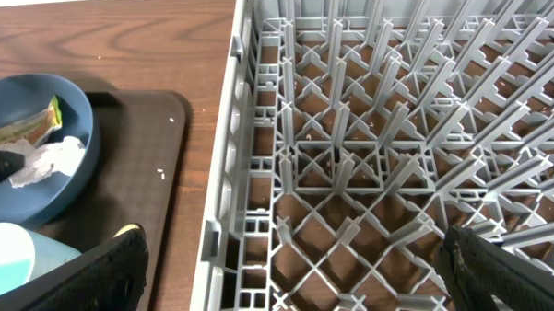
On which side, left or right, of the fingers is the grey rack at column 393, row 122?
Right.
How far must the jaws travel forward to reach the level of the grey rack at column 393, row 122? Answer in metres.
Roughly 0.206m.
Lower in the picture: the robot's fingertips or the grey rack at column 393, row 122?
The robot's fingertips.
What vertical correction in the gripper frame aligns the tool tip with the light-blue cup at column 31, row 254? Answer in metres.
Down by 0.103m.
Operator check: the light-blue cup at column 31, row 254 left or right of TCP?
Left.
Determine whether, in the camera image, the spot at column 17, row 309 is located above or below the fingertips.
Below.
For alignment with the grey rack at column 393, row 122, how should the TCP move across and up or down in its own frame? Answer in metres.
Right by 0.102m and down by 0.032m.
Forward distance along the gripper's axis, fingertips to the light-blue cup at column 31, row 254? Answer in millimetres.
Roughly 101mm.
